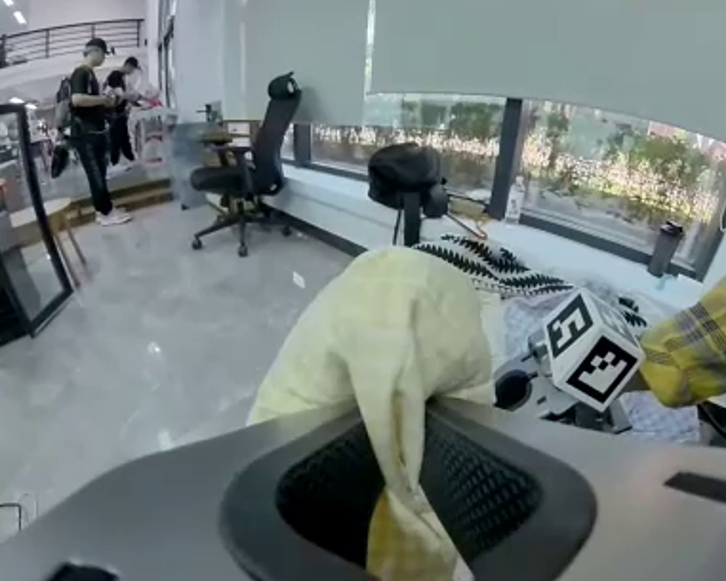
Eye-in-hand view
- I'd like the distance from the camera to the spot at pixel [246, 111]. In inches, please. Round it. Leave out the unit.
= 97
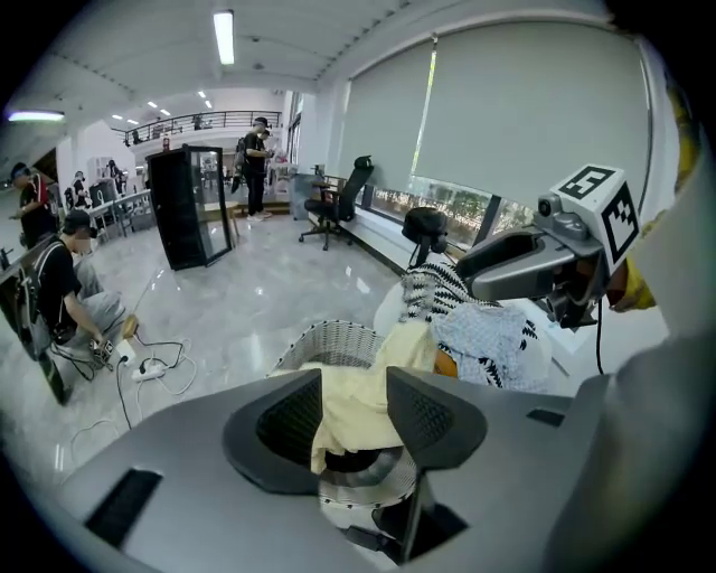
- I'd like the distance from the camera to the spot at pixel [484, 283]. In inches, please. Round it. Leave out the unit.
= 5
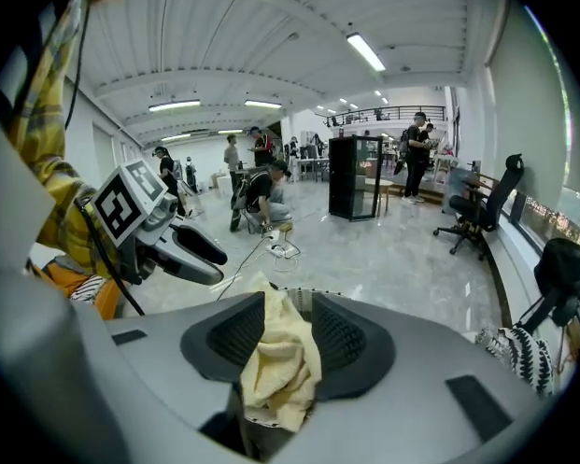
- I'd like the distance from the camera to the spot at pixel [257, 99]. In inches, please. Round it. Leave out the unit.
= 120
